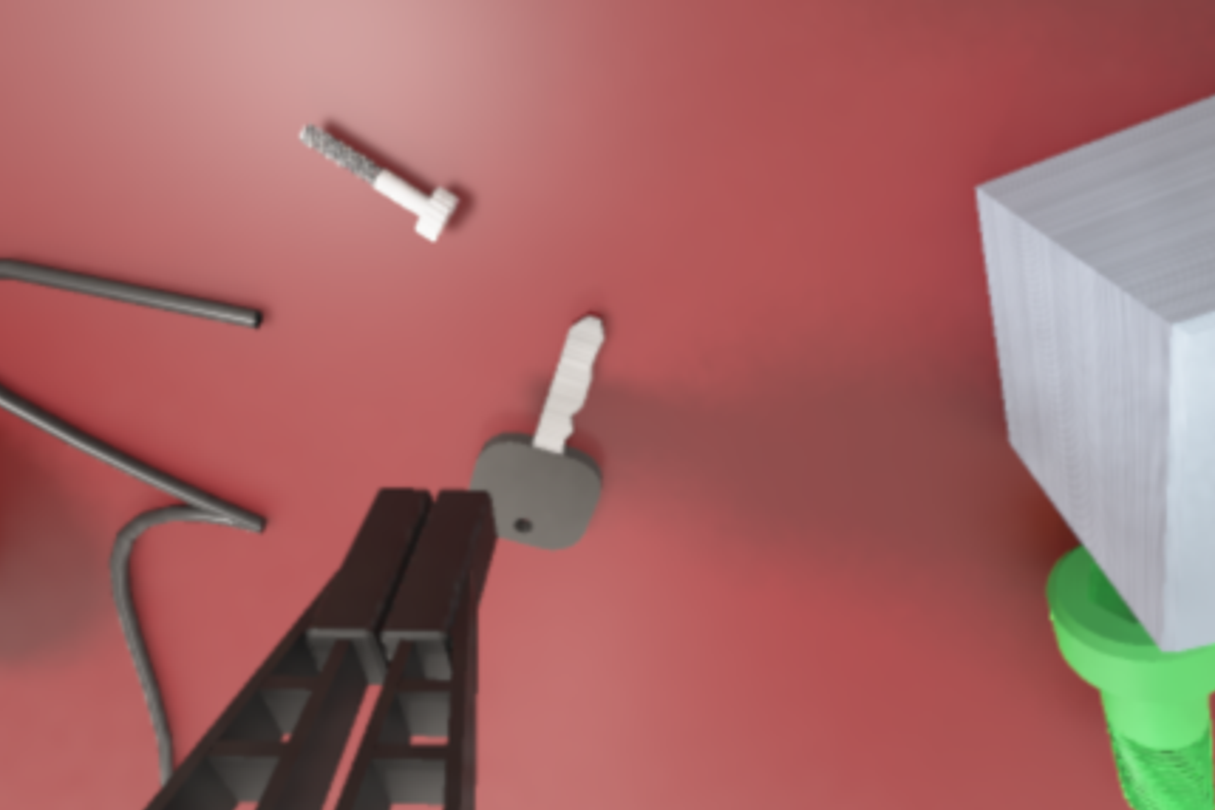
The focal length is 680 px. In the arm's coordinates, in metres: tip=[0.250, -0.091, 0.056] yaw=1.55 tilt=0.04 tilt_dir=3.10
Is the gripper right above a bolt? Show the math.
Bolt: pixel (386, 182)
Spot straight below the gripper: (489, 393)
Offset right in the picture ~ -0.009 m
Offset up in the picture ~ 0.037 m
Picture right, in the arm's axes = (cos(yaw), sin(yaw)) = (cos(1.55), sin(1.55)) = (0.021, 1.000)
Picture up, in the arm's axes = (-sin(yaw), cos(yaw)) = (-1.000, 0.021)
Move = offset right * picture right + offset up * picture up = -0.009 * (0.021, 1.000) + 0.037 * (-1.000, 0.021) = (-0.037, -0.008) m
Target = tip + move = (0.250, -0.091) + (-0.037, -0.008) = (0.213, -0.099) m
Length of the move = sqrt((-0.037)**2 + (-0.008)**2) = 0.038 m
Lined up (within 0.02 m)? 0.038 >= 0.02, so no
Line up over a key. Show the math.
Key: pixel (545, 463)
Spot straight below the gripper: (489, 393)
Offset right in the picture ~ 0.010 m
Offset up in the picture ~ -0.013 m
Picture right, in the arm's axes = (cos(yaw), sin(yaw)) = (cos(1.55), sin(1.55)) = (0.021, 1.000)
Picture up, in the arm's axes = (-sin(yaw), cos(yaw)) = (-1.000, 0.021)
Move = offset right * picture right + offset up * picture up = 0.010 * (0.021, 1.000) + (-0.013) * (-1.000, 0.021) = (0.013, 0.010) m
Target = tip + move = (0.250, -0.091) + (0.013, 0.010) = (0.263, -0.081) m
Length of the move = sqrt(0.013**2 + 0.010**2) = 0.016 m
Lined up already (within 0.02 m)? 0.016 < 0.02, so yes
